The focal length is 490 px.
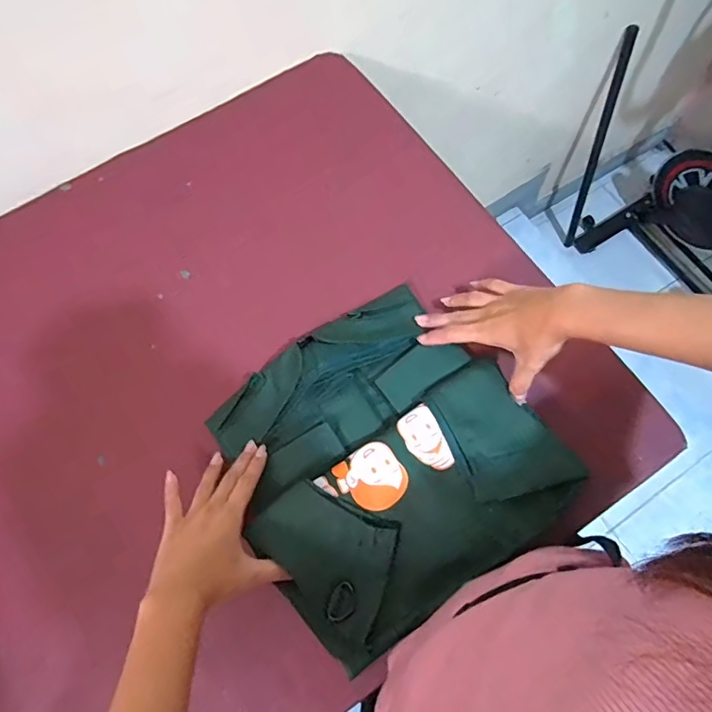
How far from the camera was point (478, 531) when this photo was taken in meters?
0.423

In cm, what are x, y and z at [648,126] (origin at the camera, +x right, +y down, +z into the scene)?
(96.6, -75.8, 158.3)

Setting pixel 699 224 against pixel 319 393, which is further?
pixel 699 224

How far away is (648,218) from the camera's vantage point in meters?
1.529

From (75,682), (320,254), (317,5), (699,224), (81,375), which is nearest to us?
(75,682)

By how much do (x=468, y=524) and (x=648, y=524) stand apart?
968 millimetres

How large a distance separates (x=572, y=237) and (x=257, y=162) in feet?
4.084

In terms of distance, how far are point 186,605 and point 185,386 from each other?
0.783 ft

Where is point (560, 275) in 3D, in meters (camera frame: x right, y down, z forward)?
(0.609, -0.239, 1.443)

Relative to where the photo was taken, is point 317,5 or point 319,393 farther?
point 317,5

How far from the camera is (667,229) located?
1487 mm

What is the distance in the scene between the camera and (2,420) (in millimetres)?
500

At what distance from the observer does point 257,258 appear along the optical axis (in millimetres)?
582

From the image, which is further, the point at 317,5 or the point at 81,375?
the point at 317,5

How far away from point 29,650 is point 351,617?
28.3 cm

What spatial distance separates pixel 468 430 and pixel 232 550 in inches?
8.90

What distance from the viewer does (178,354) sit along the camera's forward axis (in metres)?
0.543

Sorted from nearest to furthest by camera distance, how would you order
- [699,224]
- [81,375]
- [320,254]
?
[81,375] → [320,254] → [699,224]

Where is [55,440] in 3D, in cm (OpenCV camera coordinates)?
(-29.5, 8.3, 49.6)

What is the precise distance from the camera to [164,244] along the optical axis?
57.6cm

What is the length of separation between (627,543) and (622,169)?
1.245m

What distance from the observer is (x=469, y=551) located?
0.420 m

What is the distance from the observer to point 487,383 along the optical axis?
46.6 cm
